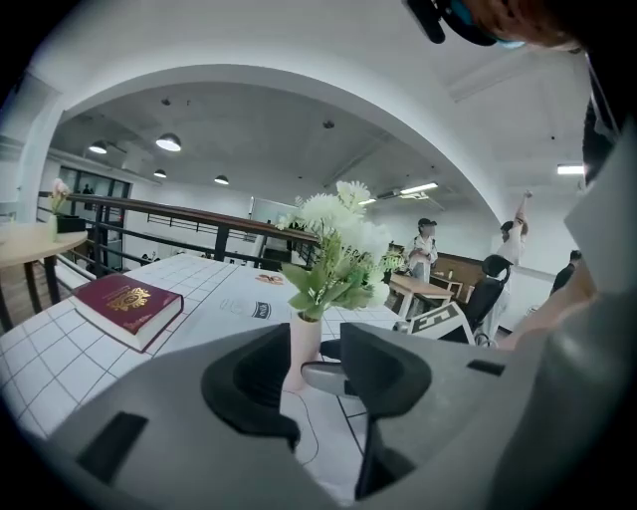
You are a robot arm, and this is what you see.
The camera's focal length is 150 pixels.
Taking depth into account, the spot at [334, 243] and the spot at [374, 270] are 8.5 cm apart.
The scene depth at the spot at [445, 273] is 368.9 cm.
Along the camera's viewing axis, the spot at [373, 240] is 18.0 cm out.
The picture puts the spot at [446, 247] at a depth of 370.2 cm.
